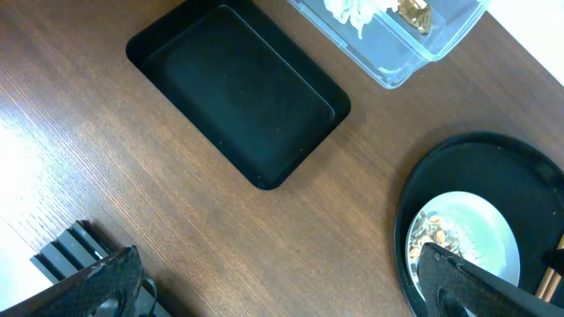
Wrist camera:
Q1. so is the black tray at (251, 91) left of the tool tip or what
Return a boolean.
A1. true

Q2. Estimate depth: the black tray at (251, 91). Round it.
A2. Roughly 43 centimetres from the viewpoint.

